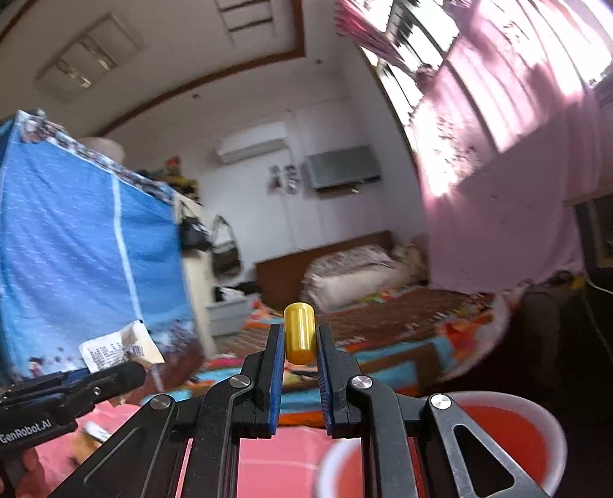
Input: Which is nearer to us in this shot, the blue fabric wardrobe at (x=75, y=253) or the wrapper at (x=119, y=350)?
Output: The wrapper.
Input: how far apart the small yellow cylinder at (x=299, y=338) and the blue fabric wardrobe at (x=75, y=253)
Output: 1.22m.
Input: distance from camera to the spot at pixel (x=205, y=50)?
Output: 2.16m.
Input: For this image, determine the depth of the spot at pixel (x=456, y=135).
Output: 1.16m.
Input: what is distance of the small yellow cylinder at (x=299, y=338) to the camera
Output: 0.11m.
